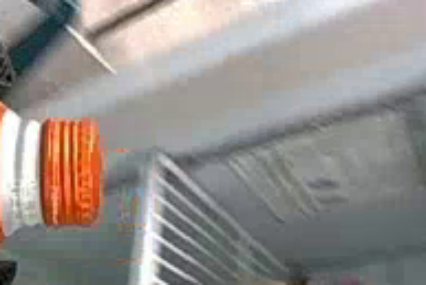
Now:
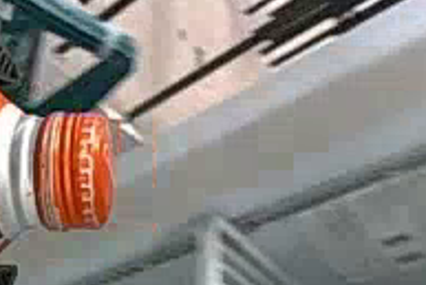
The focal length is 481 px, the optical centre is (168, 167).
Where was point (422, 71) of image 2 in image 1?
[356, 37]
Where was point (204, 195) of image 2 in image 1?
[149, 133]
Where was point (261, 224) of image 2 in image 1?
[201, 161]
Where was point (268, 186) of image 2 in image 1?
[209, 129]
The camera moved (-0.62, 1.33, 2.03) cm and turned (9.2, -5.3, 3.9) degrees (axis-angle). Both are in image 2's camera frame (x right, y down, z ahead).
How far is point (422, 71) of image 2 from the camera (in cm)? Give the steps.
Match in image 1: (356, 37)
Lens distortion: small
With the camera's turn undone = (356, 37) rotated by (-9.2, 5.3, -3.9) degrees = (395, 100)
Disparity in y = 100 − 71 = 29 px
Pixels from centre = 100 − 167 = -67 px
Depth = (focal length × move down − pixels from centre × move ahead) / disparity = (481 × 1.33 − (-67) × 2.03) / 29 = (639.73 − (-136.01)) / 29 = 775.74 / 29 = 26.7 cm
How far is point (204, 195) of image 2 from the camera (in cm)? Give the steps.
Match in image 1: (149, 133)
Lens distortion: small
With the camera's turn undone = (149, 133) rotated by (-9.2, 5.3, -3.9) degrees = (194, 210)
Disparity in y = 210 − 195 = 15 px
Pixels from centre = 210 − 167 = 43 px
Depth = (focal length × move down − pixels from centre × move ahead) / disparity = (481 × 1.33 − 43 × 2.03) / 15 = (639.73 − 87.29) / 15 = 552.44 / 15 = 36.8 cm
